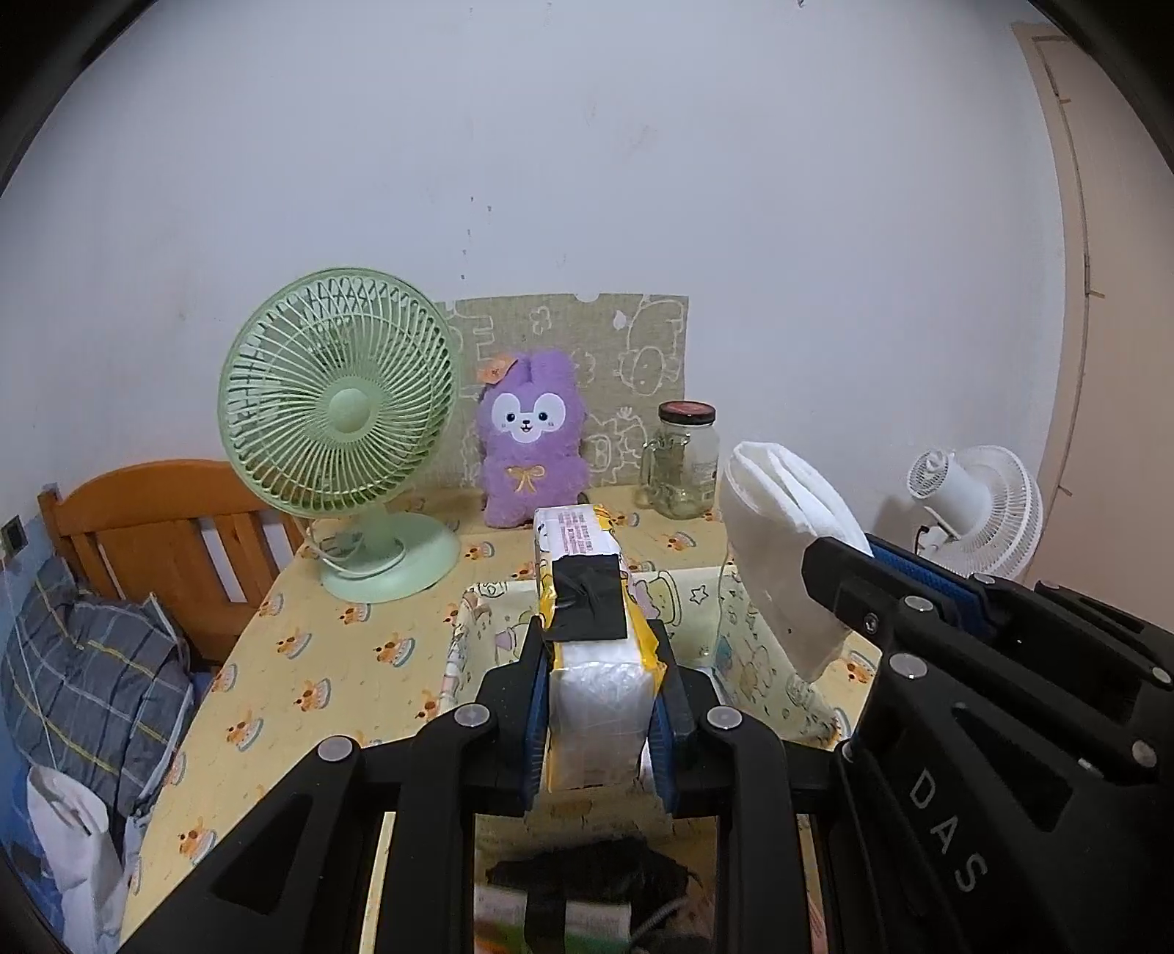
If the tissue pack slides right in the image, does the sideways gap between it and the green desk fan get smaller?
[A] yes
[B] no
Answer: [B]
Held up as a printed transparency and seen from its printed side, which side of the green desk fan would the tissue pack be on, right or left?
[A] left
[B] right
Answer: [B]
